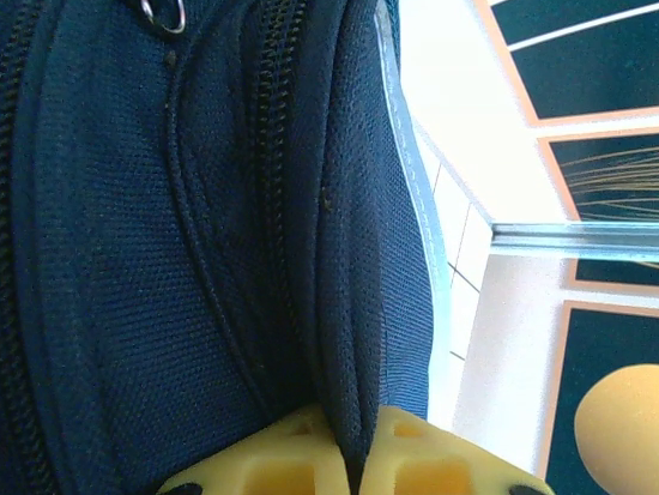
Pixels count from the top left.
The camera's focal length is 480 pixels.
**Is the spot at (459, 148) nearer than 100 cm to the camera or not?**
yes

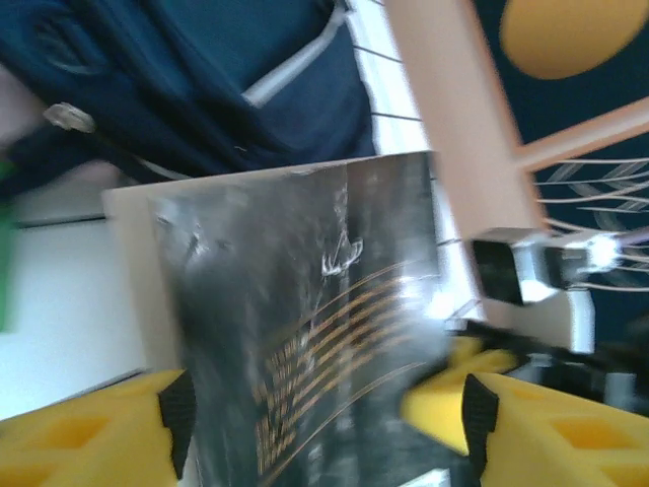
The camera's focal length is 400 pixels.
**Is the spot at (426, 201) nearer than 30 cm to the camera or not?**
yes

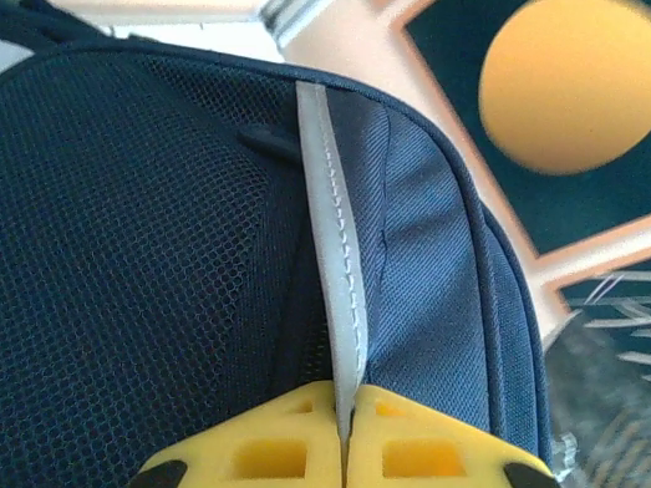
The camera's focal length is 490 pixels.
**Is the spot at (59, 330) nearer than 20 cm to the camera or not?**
yes

